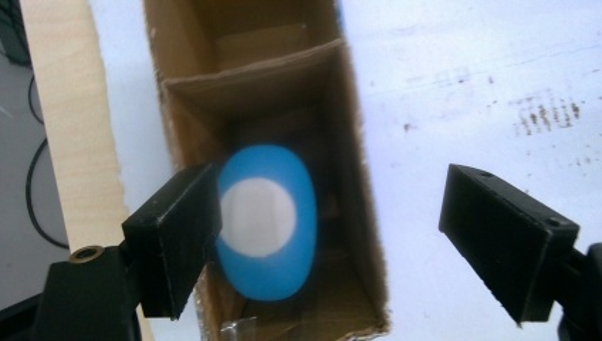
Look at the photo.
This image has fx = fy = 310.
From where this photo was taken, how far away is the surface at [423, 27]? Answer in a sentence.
Along the camera's viewing axis, the surface at [423, 27] is 321 millimetres out.

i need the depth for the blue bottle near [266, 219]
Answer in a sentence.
The depth of the blue bottle near [266, 219] is 127 millimetres.

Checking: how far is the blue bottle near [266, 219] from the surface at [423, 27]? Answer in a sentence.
distance from the blue bottle near [266, 219] to the surface at [423, 27] is roughly 295 millimetres

